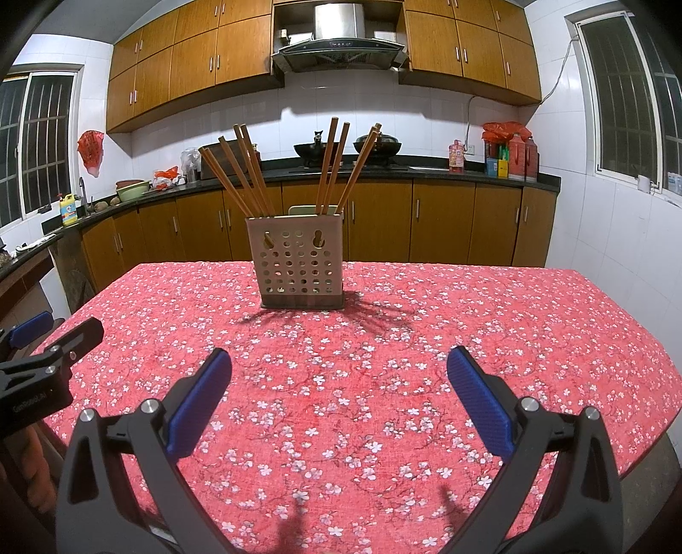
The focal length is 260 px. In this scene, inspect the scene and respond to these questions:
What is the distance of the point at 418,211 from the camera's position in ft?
4.873

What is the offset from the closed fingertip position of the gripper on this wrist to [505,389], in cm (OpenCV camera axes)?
(5.8, 0.3, -5.5)

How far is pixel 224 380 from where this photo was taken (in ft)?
0.318

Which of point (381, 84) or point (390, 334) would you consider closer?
point (390, 334)

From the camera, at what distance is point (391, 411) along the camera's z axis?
225 mm

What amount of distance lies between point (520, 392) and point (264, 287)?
1.224 ft

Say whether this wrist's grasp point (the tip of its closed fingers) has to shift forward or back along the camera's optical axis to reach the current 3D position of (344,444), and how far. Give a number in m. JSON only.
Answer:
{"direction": "forward", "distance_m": 0.065}

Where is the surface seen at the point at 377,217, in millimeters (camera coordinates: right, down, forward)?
(219, -356, 1507)

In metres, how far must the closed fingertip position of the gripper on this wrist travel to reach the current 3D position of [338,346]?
0.192

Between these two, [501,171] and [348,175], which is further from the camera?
[501,171]

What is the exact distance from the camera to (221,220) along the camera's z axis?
59.40 inches

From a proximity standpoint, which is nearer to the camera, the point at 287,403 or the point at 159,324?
the point at 287,403

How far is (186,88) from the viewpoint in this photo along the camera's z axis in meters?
1.274

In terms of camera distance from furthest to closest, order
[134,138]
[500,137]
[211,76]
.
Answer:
[134,138] → [500,137] → [211,76]

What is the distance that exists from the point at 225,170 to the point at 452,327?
2.091 metres

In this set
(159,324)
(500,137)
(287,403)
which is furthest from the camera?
(500,137)

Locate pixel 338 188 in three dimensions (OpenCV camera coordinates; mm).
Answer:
(-11, -511, 1439)

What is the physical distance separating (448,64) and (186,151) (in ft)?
6.901

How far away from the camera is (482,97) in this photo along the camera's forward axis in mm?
1580

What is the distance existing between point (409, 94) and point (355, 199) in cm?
109.3

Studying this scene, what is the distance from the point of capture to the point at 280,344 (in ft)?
1.050

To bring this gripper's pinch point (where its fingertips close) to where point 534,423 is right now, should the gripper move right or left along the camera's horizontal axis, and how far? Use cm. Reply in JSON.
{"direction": "right", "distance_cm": 5.8}

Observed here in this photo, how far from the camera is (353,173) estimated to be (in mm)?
300

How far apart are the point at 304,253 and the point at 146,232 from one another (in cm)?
183.8

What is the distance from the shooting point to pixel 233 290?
45.4 centimetres

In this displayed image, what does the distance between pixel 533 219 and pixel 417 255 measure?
94.2 centimetres

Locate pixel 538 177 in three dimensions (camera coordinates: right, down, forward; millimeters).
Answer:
(1597, -809, 1545)
